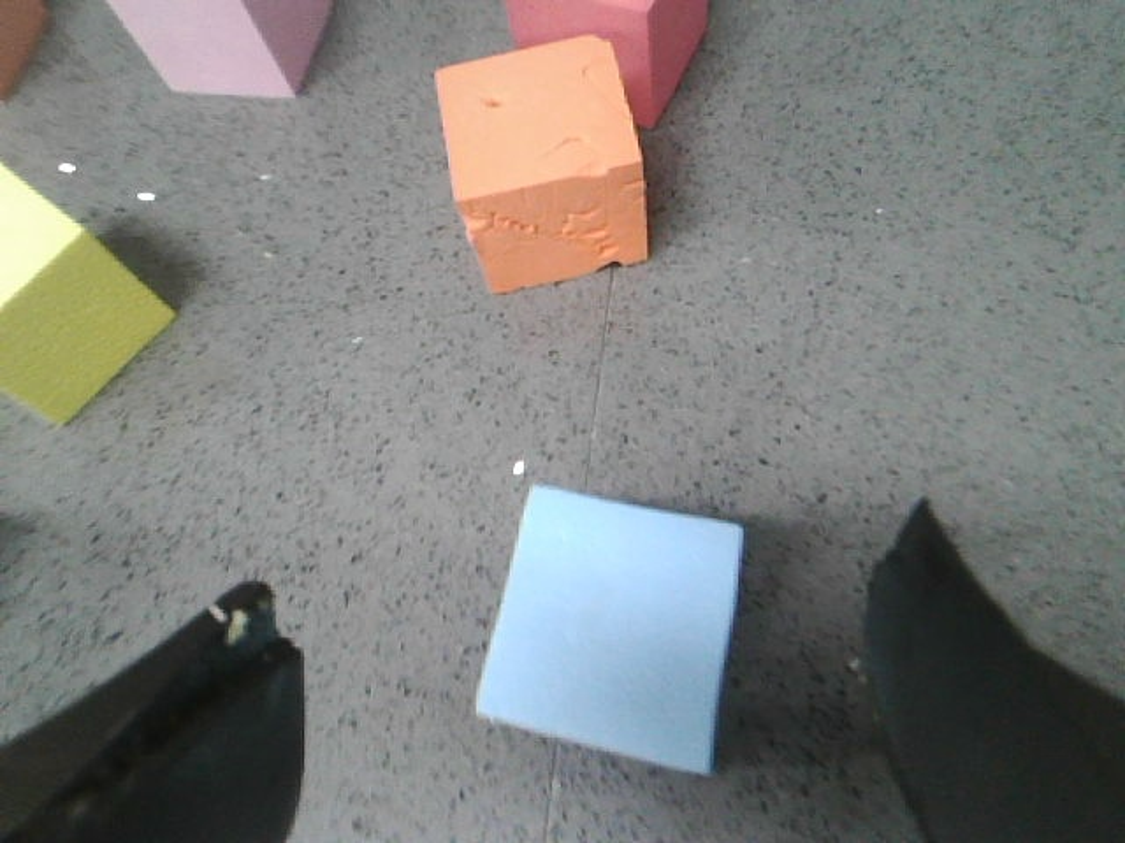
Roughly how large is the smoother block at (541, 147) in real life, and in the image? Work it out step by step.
Real size ≈ 8.0 cm
Opposite edges: (521, 52), (570, 277)
Apparent size = sqrt((570 - 521)^2 + (277 - 52)^2) = 230 px
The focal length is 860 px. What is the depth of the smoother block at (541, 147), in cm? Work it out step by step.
Depth = focal length * real size / apparent size = 860 * 8.0 / 230 = 29.9 cm
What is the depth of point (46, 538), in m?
0.315
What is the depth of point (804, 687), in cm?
26.4
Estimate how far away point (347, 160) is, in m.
0.372
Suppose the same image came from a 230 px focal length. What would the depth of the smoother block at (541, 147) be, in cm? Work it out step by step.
Depth = focal length * real size / apparent size = 230 * 8.0 / 230 = 8.0 cm
